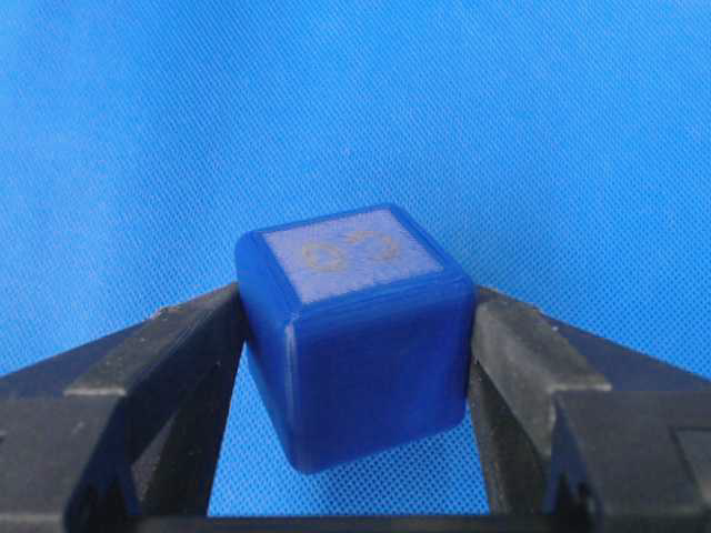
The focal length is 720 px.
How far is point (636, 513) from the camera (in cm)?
7.5
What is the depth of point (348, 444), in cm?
14.2
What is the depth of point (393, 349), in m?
0.14
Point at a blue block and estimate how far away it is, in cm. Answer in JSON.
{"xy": [350, 333], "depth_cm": 12.9}
